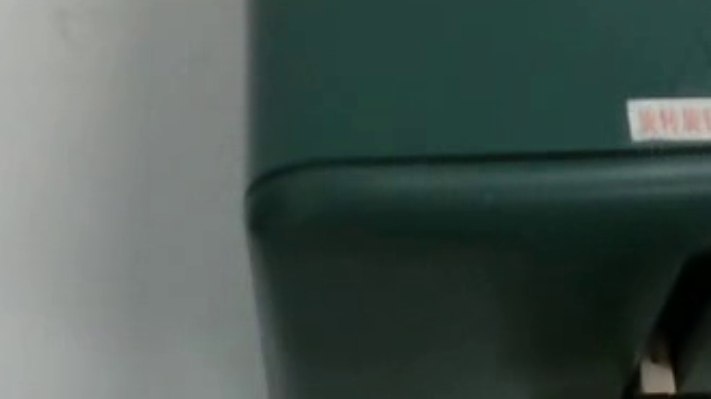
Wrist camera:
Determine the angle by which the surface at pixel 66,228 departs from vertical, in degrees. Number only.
90
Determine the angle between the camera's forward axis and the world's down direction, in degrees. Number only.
29
